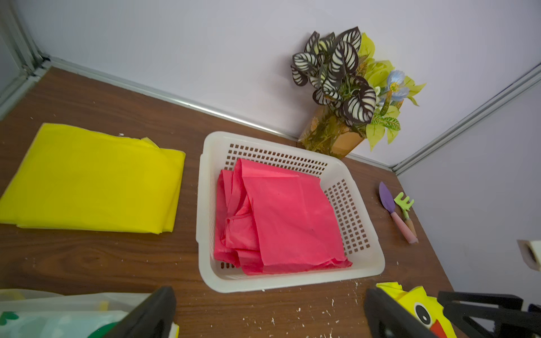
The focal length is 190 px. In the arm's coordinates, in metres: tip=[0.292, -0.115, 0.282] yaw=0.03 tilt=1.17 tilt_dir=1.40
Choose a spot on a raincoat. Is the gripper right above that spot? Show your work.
Raincoat: pixel (286, 216)
Where the gripper would land: (193, 320)
Gap right in the picture: about 0.130 m
Gap up in the picture: about 0.159 m
Picture right, in the arm's axes = (cos(yaw), sin(yaw)) = (cos(0.03), sin(0.03)) = (1.000, 0.030)
Picture up, in the arm's axes = (-sin(yaw), cos(yaw)) = (-0.030, 1.000)
Move = gap right * picture right + gap up * picture up = 0.130 * (1.000, 0.030) + 0.159 * (-0.030, 1.000) = (0.125, 0.163) m
Goal = tip + move = (0.292, -0.115) + (0.125, 0.163) = (0.417, 0.048) m
Distance to move = sqrt(0.125^2 + 0.163^2) = 0.205 m
Lined up (within 0.02 m)? 0.205 >= 0.02, so no
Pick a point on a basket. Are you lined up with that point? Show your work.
Basket: pixel (292, 282)
Where the gripper would land: (193, 320)
Gap right in the picture: about 0.110 m
Gap up in the picture: about 0.039 m
Picture right, in the arm's axes = (cos(yaw), sin(yaw)) = (cos(0.03), sin(0.03)) = (1.000, 0.030)
Picture up, in the arm's axes = (-sin(yaw), cos(yaw)) = (-0.030, 1.000)
Move = gap right * picture right + gap up * picture up = 0.110 * (1.000, 0.030) + 0.039 * (-0.030, 1.000) = (0.109, 0.042) m
Goal = tip + move = (0.292, -0.115) + (0.109, 0.042) = (0.401, -0.073) m
Distance to move = sqrt(0.109^2 + 0.042^2) = 0.117 m
Lined up (within 0.02 m)? 0.117 >= 0.02, so no
